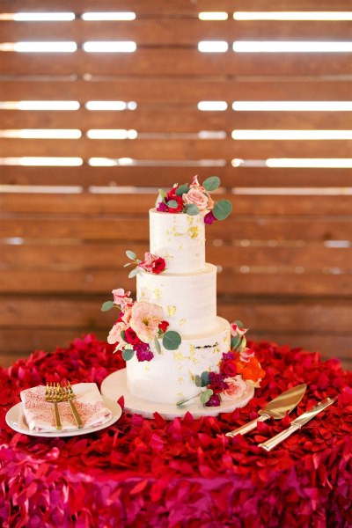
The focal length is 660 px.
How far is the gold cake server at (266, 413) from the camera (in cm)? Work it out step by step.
Edge pixels: (232, 437), (305, 384)
Actual span parallel to the image plane: about 25.9 cm
Apparent span = sqrt((305 - 232)^2 + (437 - 384)^2) = 90 px
Distance from the camera = focal length * actual span / apparent span = 660 * 25.9 / 90 = 189.9 cm
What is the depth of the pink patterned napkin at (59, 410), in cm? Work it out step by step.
Edge pixels: (22, 411), (104, 402)
Actual span parallel to the image plane: about 22.1 cm
Apparent span = sqrt((104 - 22)^2 + (411 - 402)^2) = 82 px
Distance from the camera = focal length * actual span / apparent span = 660 * 22.1 / 82 = 177.9 cm
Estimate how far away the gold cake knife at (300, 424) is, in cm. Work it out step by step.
Edge pixels: (263, 449), (334, 398)
Actual span parallel to the image plane: about 23.6 cm
Apparent span = sqrt((334 - 263)^2 + (449 - 398)^2) = 87 px
Distance from the camera = focal length * actual span / apparent span = 660 * 23.6 / 87 = 179.0 cm
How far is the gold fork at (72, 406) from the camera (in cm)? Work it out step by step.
Edge pixels: (64, 381), (78, 428)
Actual span parallel to the image plane: about 14.0 cm
Apparent span = sqrt((78 - 64)^2 + (428 - 381)^2) = 49 px
Distance from the camera = focal length * actual span / apparent span = 660 * 14.0 / 49 = 188.6 cm
